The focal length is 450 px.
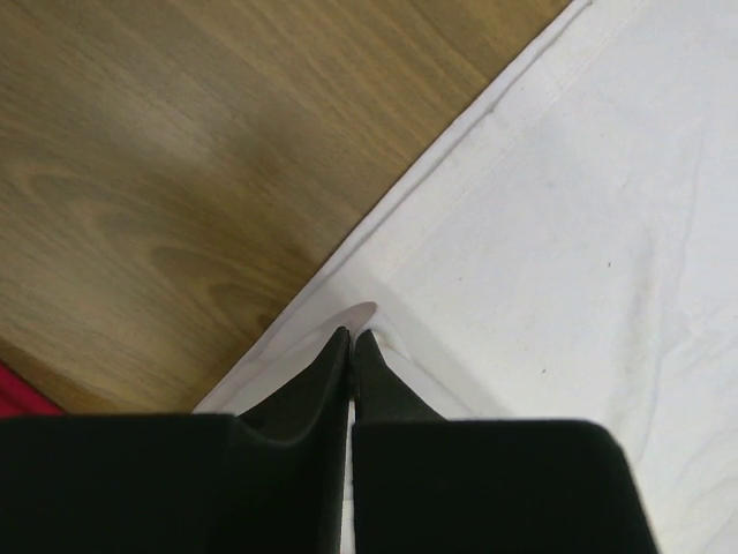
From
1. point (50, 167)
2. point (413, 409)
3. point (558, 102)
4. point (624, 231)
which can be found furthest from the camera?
point (624, 231)

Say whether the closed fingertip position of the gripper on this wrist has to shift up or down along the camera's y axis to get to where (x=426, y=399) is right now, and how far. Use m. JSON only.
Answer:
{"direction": "down", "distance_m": 0.039}

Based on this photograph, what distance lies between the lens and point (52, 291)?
0.166 m

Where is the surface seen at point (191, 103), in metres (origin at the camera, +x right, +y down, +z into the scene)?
(-0.067, -0.066, 0.166)

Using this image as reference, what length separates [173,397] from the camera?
0.187 m

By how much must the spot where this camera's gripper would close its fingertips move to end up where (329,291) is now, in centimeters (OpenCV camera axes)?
(-1.2, -1.5, 4.7)

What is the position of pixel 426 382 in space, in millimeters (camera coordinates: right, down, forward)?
(26, 49, 221)

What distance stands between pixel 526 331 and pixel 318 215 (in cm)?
12.3

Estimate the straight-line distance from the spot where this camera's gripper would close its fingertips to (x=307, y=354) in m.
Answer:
0.054

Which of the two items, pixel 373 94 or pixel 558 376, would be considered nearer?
pixel 373 94

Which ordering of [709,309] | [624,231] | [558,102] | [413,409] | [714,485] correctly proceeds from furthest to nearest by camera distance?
[714,485] > [709,309] > [624,231] > [558,102] > [413,409]

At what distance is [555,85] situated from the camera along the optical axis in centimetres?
20.7

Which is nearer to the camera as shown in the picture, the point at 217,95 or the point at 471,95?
the point at 217,95

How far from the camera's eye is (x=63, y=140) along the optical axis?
15.7cm

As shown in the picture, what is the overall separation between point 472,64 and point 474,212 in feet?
0.210

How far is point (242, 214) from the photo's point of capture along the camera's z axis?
0.180m

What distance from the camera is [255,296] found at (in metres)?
0.188

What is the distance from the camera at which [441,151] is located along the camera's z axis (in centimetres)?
19.8

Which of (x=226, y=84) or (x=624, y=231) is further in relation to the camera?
(x=624, y=231)

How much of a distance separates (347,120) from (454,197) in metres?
0.059

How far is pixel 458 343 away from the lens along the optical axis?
221mm

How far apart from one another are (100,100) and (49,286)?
70mm

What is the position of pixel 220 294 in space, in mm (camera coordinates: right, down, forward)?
(-62, 5, 184)

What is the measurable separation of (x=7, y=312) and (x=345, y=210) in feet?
0.432

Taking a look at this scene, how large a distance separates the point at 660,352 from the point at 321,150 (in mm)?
227

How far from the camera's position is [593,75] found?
8.33 inches

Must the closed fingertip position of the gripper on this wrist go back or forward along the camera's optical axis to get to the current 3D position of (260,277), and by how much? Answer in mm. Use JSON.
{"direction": "forward", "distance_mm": 38}
